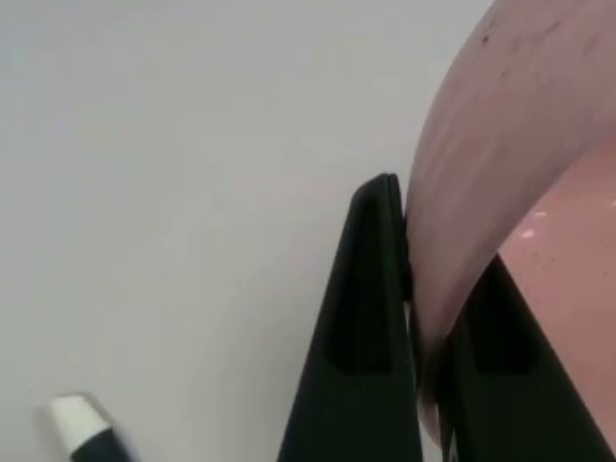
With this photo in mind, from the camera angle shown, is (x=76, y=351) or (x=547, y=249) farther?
(x=76, y=351)

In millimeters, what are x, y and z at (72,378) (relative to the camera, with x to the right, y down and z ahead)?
(-117, 74, 305)

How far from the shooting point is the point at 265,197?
38.2 cm

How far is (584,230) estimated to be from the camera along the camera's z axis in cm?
14.5

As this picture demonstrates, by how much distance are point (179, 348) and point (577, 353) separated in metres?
0.226

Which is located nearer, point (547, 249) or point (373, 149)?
point (547, 249)

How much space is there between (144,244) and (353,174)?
145 millimetres

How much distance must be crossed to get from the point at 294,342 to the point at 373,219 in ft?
0.803

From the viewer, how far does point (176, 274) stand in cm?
34.4

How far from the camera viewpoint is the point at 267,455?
0.299 m

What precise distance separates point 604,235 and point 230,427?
22.0 cm

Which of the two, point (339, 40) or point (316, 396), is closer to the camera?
point (316, 396)

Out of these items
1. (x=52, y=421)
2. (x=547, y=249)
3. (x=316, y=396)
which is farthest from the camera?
(x=52, y=421)

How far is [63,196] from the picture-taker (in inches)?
14.13

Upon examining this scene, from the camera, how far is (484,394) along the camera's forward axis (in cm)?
7.1

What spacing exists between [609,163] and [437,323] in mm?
88

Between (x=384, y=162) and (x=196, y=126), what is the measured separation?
0.431ft

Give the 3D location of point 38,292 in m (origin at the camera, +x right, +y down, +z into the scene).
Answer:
(-0.142, 0.033, 0.326)

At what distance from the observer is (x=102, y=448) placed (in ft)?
0.925

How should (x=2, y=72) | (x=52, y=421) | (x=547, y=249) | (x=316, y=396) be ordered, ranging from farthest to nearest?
(x=2, y=72), (x=52, y=421), (x=547, y=249), (x=316, y=396)

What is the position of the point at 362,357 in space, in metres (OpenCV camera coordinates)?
(0.007, 0.017, 0.077)

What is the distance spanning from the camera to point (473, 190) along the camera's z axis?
0.241 ft

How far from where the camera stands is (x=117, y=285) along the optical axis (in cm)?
33.5
